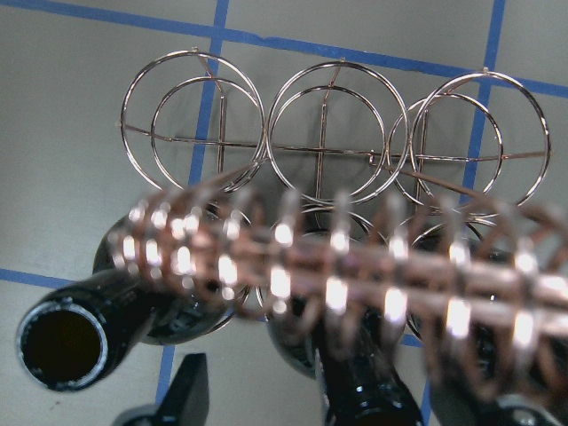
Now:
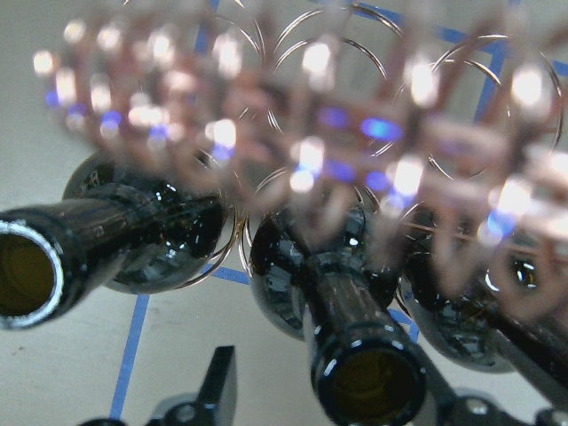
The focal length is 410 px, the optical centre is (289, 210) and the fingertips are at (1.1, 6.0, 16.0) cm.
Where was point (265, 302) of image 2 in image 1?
[283, 346]
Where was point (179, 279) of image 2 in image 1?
[204, 327]
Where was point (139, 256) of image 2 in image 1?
[167, 311]
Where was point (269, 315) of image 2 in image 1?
[286, 357]
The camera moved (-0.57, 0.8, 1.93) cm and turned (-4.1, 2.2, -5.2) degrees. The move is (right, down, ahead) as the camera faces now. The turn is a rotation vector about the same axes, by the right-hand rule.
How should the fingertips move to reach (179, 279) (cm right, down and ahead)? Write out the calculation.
In image 1: (204, 327)
Lens distortion: small
With the camera's turn undone = (204, 327) rotated by (4.1, -2.2, 5.2) degrees = (180, 288)
Disparity in y = 288 - 279 = 9 px, too small to triangulate
Estimated depth ≈ 19.1 cm
Right of the camera = (x - centre x) × depth / focal length = (179 - 289) × 19.1 / 410 = -5.1 cm
Down from the camera = (y - centre y) × depth / focal length = (279 - 210) × 19.1 / 410 = 3.2 cm
Offset = (right, down, depth) - fingertips = (-5.1, 3.2, 19.1) - (1.1, 6.0, 16.0) = (-6.2, -2.8, 3.1) cm
Between the fingers? no
